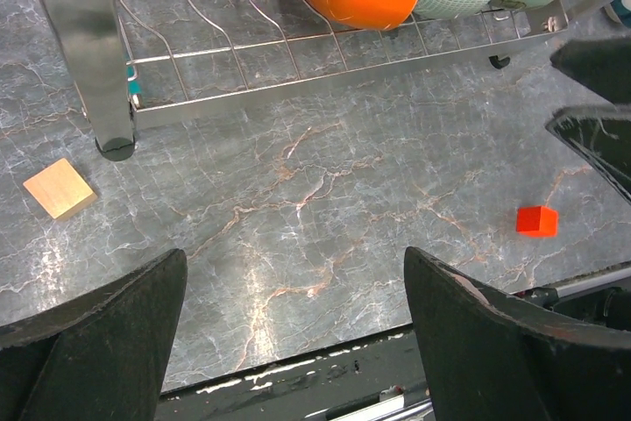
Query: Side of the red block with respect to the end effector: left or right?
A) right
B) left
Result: A) right
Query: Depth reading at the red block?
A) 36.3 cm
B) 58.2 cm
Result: A) 36.3 cm
